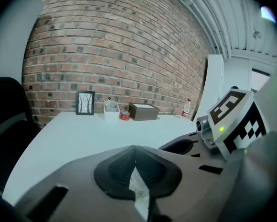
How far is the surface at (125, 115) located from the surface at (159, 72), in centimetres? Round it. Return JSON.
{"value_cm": 46}
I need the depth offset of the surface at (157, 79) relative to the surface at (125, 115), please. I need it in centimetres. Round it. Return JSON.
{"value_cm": 14}
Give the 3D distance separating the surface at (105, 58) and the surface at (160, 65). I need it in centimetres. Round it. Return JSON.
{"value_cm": 43}
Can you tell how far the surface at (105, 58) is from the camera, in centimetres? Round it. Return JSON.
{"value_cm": 36}
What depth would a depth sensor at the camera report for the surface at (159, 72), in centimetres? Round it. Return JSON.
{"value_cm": 57}
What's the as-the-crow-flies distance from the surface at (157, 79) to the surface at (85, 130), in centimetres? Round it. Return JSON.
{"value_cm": 63}
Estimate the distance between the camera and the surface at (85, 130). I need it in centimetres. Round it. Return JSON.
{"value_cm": 28}
